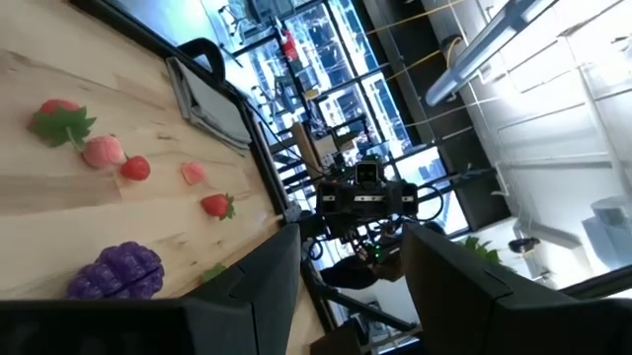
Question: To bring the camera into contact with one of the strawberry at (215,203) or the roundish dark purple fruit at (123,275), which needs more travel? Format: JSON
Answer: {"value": "the strawberry"}

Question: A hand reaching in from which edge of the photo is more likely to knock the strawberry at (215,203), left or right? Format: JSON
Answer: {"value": "left"}

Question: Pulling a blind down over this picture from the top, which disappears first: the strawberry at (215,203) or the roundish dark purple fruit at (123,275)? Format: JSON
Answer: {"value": "the strawberry"}

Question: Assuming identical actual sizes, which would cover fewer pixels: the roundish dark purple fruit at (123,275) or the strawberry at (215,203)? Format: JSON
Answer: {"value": "the strawberry"}

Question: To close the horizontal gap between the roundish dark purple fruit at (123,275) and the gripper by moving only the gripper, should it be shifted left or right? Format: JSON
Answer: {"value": "left"}

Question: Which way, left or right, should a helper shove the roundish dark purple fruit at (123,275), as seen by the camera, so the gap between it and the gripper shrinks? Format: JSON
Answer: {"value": "right"}

